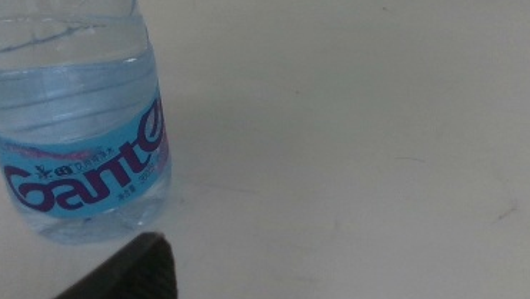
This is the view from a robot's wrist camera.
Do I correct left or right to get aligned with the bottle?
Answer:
left
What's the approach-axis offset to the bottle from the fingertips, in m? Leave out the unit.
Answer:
0.101
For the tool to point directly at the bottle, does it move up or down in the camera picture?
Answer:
up
